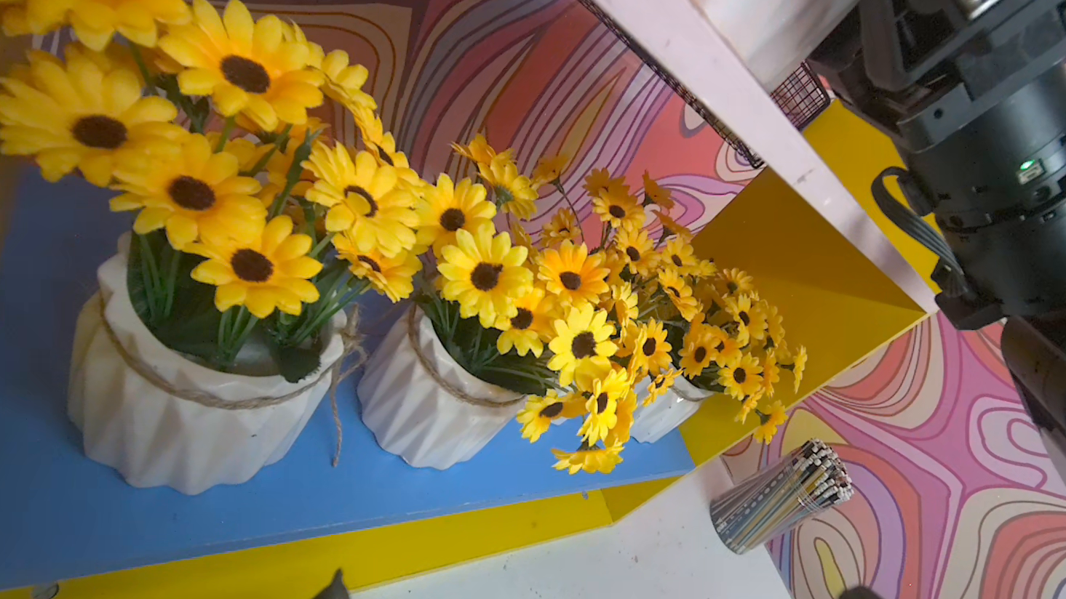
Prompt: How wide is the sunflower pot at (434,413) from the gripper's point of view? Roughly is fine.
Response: approximately 82 millimeters

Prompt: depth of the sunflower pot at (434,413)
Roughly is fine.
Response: approximately 267 millimeters

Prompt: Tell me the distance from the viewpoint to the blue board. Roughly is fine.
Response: approximately 184 millimeters

